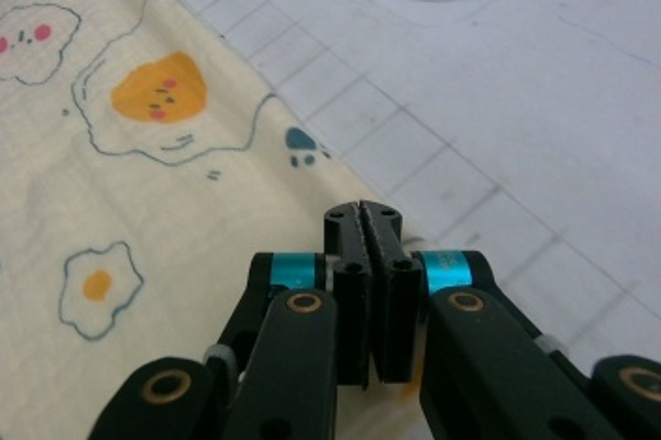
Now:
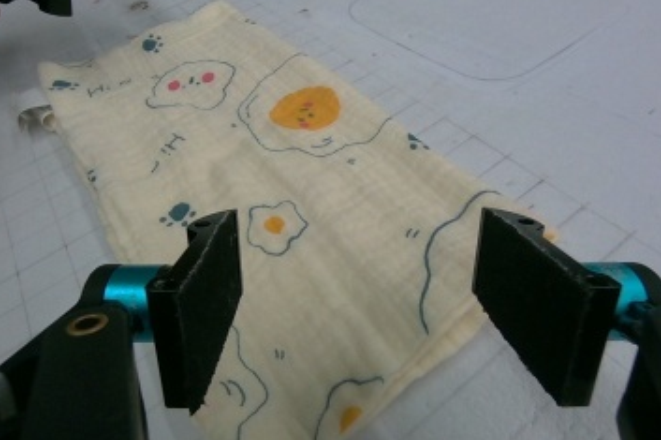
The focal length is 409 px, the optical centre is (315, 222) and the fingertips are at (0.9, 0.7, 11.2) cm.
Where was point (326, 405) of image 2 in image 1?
out of view
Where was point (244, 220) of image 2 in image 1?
[59, 277]
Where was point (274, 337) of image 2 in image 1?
out of view
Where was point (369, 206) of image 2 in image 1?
[232, 253]
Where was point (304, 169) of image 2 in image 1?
[147, 187]
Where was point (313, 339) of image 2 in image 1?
out of view
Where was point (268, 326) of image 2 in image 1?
out of view
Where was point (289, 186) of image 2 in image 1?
[124, 216]
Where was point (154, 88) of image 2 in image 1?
out of view
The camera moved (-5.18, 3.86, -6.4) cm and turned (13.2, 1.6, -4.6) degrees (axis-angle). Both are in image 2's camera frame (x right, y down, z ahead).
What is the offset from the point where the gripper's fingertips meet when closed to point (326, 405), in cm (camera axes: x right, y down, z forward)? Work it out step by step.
Match in image 1: out of view, so can't triangulate
Depth ~ 12.4 cm
Right of the camera = (x - centre x) * depth / focal length = (326 - 315) * 12.4 / 409 = 0.3 cm
Down from the camera = (y - centre y) * depth / focal length = (405 - 222) * 12.4 / 409 = 5.5 cm
From the fingertips = (right, down, depth) - fingertips = (0.3, 5.5, 12.4) - (0.9, 0.7, 11.2) = (-0.6, 4.8, 1.2) cm
If I closed now, would that point be between the fingertips? no
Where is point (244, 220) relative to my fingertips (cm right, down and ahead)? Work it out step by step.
Match in image 1: (59, 277)
Lens distortion: small
Without the rotation = (59, 277) rotated by (-13.2, -1.6, 4.6) degrees = (20, 356)
Parallax in x = 20 - 244 = -224 px
Pixels from centre = 20 - 315 = -295 px
Depth = (focal length * move right - pixels from centre * move ahead) / parallax = (409 * (-5.18) - (-295) * (-6.4)) / (-224) = (-2118.62 - 1888) / (-224) = -4006.62 / (-224) = 17.9 cm
Right of the camera = (x - centre x) * depth / focal length = (244 - 315) * 17.9 / 409 = -3.1 cm
Down from the camera = (y - centre y) * depth / focal length = (220 - 222) * 17.9 / 409 = -0.1 cm
From the fingertips = (right, down, depth) - fingertips = (-3.1, -0.1, 17.9) - (0.9, 0.7, 11.2) = (-4.0, -0.8, 6.7) cm
If I closed now, would that point be between the fingertips? no
